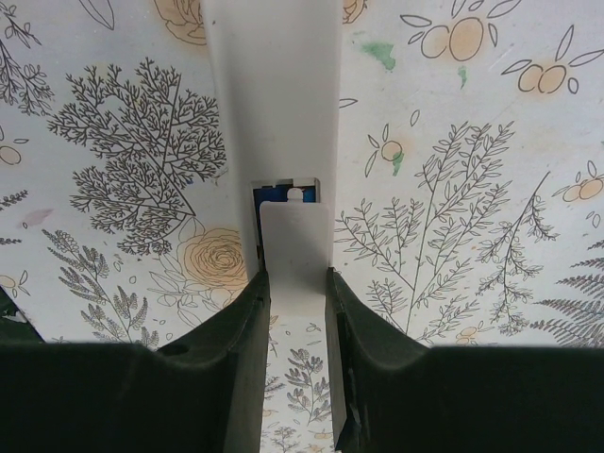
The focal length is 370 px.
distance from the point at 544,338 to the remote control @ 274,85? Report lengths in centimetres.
Best guess: 23.6 centimetres.

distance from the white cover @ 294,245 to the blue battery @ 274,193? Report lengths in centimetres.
Best guess: 2.3 centimetres.

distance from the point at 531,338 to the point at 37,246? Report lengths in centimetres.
Best guess: 27.8 centimetres.

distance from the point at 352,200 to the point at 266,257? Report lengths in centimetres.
Best guess: 4.3 centimetres.

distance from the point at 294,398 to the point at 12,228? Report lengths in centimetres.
Best guess: 20.1 centimetres.

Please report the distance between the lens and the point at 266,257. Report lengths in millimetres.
Close to 141 millimetres.

